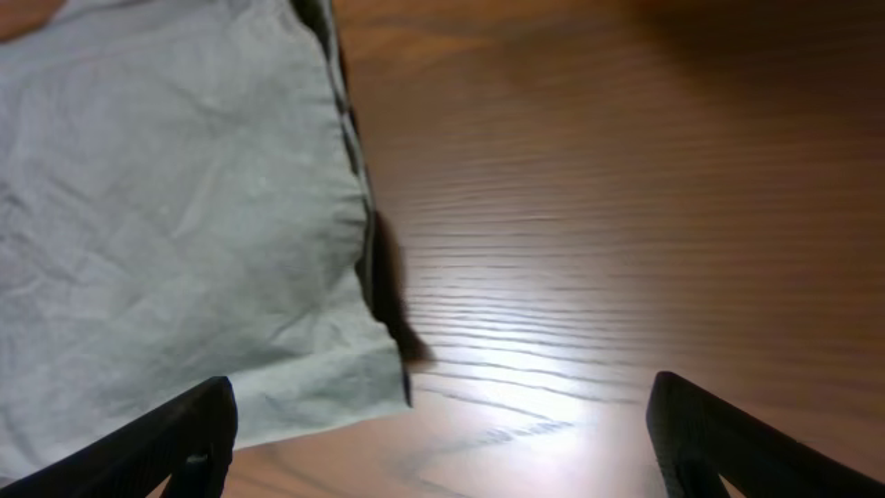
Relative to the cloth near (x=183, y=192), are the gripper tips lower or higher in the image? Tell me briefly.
The gripper tips are lower in the image.

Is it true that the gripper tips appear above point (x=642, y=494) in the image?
Yes.

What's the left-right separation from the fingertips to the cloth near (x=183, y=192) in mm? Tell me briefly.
146mm left or so.

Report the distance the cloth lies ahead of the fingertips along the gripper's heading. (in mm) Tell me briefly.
About 171mm along the axis.

